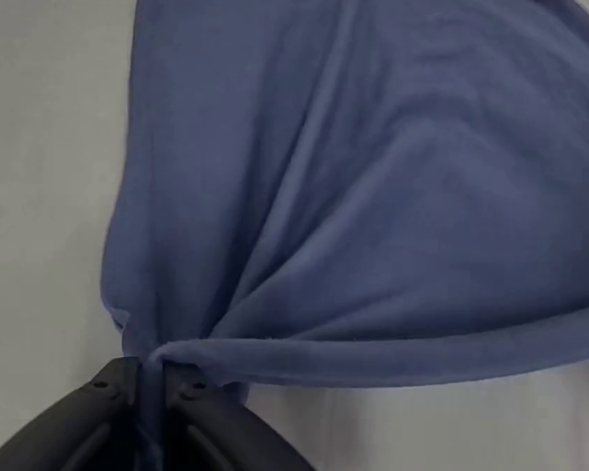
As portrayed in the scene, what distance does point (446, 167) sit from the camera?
206 mm

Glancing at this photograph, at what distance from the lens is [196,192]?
180 millimetres

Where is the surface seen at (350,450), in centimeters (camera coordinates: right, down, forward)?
(2.6, 8.0, 14.0)

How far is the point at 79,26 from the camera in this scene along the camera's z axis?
0.903 feet

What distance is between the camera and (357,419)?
147 mm

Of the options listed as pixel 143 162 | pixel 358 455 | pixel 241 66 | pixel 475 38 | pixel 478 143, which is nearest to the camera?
pixel 358 455

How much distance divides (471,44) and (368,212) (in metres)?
0.19

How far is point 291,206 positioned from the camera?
0.18m

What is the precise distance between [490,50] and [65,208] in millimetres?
317

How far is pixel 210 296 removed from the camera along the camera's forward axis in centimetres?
15.4

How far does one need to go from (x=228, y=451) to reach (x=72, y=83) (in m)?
0.26

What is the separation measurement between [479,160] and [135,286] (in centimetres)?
18.6

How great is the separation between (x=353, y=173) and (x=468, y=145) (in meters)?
0.07

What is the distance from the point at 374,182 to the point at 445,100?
3.47 inches

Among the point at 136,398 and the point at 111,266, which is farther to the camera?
the point at 111,266

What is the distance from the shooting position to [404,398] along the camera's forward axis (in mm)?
153

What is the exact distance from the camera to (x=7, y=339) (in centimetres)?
13.6

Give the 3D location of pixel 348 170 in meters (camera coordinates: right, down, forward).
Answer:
(0.028, -0.032, 0.199)

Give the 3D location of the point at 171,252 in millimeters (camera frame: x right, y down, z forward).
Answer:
(-51, 8, 162)

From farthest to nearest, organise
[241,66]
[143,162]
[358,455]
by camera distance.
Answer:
1. [241,66]
2. [143,162]
3. [358,455]

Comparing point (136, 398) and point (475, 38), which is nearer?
point (136, 398)

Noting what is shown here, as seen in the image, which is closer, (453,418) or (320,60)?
(453,418)

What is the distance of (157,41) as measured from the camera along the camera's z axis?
25.6 cm
